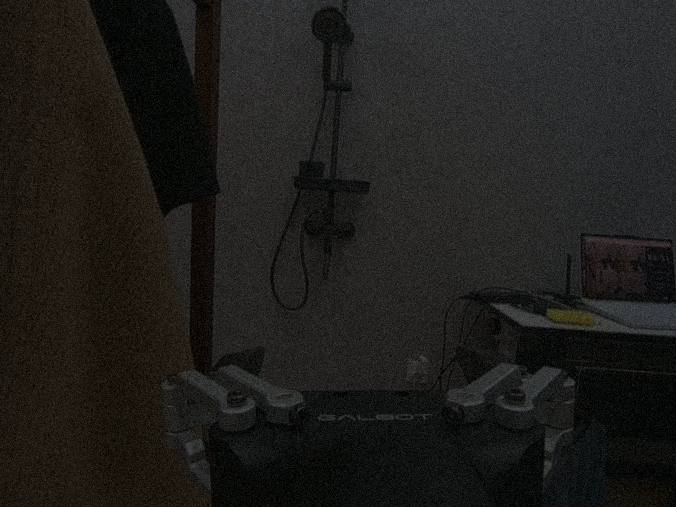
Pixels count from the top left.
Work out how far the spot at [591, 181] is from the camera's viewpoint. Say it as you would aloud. one hundred sixty centimetres
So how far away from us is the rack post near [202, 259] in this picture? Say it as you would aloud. eighty-six centimetres
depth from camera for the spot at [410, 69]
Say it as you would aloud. one hundred fifty-six centimetres
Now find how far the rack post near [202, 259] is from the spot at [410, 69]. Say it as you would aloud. one hundred fourteen centimetres
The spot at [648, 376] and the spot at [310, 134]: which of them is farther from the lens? the spot at [310, 134]
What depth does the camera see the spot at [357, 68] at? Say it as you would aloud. one hundred fifty-seven centimetres
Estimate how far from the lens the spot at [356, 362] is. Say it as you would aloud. one hundred sixty-nine centimetres
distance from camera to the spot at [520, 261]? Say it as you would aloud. one hundred sixty-three centimetres
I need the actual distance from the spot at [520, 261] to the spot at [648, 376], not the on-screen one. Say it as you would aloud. fifty-nine centimetres
